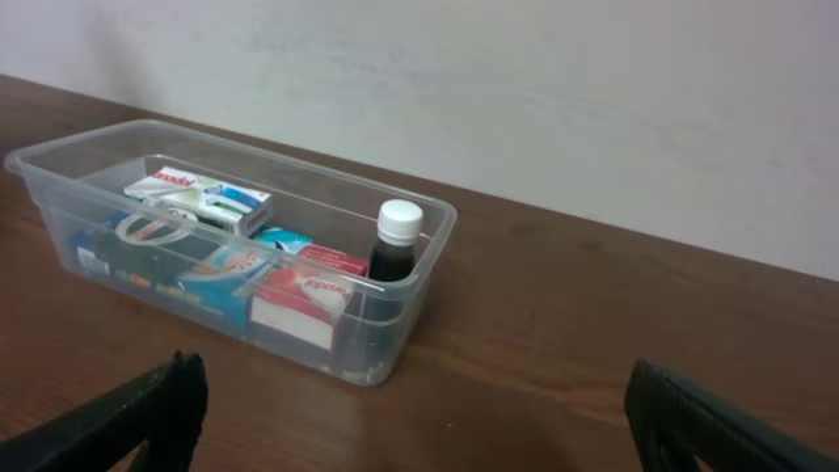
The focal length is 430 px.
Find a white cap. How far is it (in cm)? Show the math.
Position in the image: (400, 214)
Edge pixels: (395, 245), (404, 201)
Size in the image = √((404 − 395)² + (245 − 201)²) = 45 px
True size ≈ 3.1 cm
Depth = focal length × true size ÷ size in the image = 430 × 3.1 ÷ 45 = 29.6 cm
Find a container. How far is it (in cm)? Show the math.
Position in the image: (316, 189)
Edge pixels: (183, 316), (246, 146)
Size in the image = √((246 − 183)² + (316 − 146)²) = 181 px
True size ≈ 15.7 cm
Depth = focal length × true size ÷ size in the image = 430 × 15.7 ÷ 181 = 37.3 cm
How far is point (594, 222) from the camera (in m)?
0.583
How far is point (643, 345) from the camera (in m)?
0.379
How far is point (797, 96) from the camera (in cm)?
46.2
